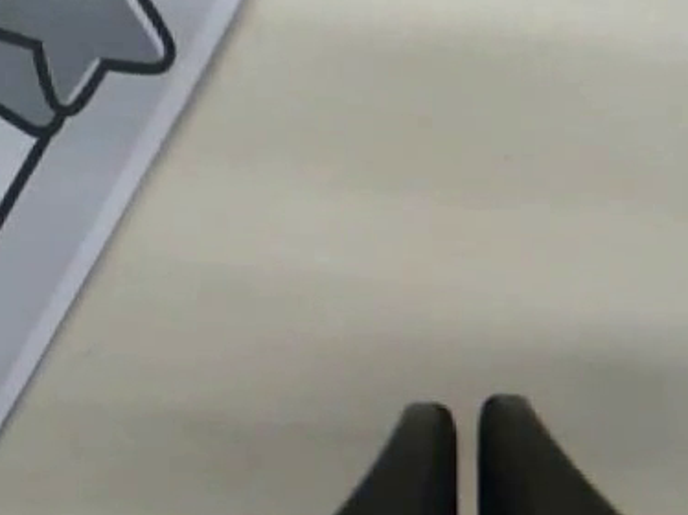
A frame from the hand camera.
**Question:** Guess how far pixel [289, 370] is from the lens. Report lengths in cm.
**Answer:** 18.9 centimeters.

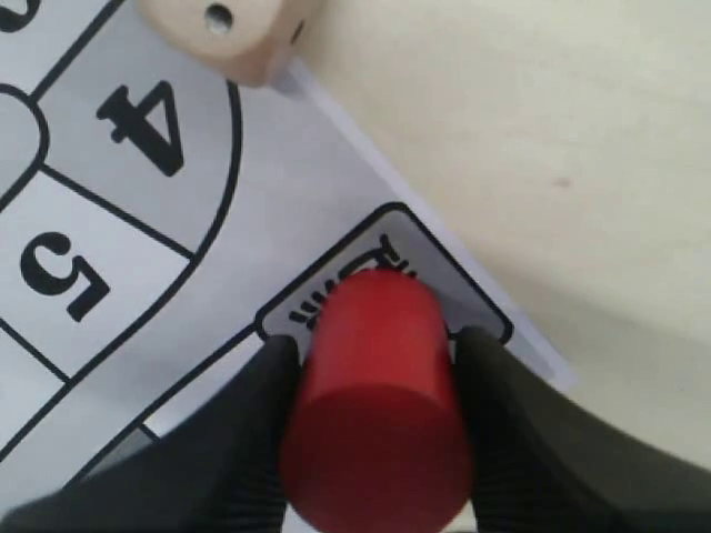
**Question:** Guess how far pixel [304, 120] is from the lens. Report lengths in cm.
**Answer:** 13.1 centimeters.

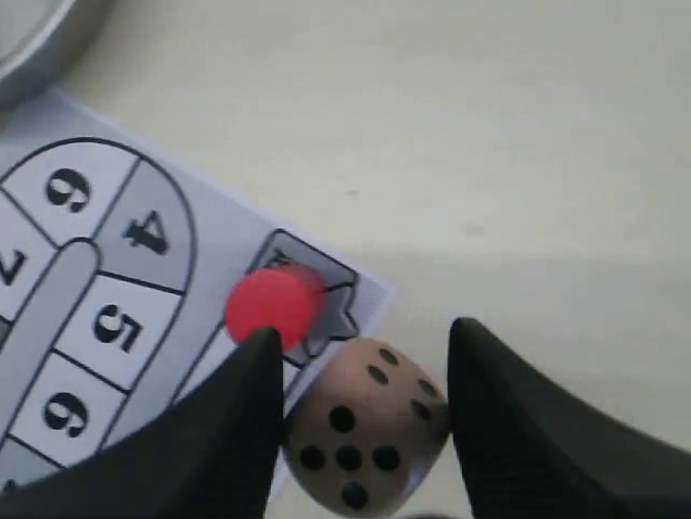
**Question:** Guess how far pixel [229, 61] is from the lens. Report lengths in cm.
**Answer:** 25.7 centimeters.

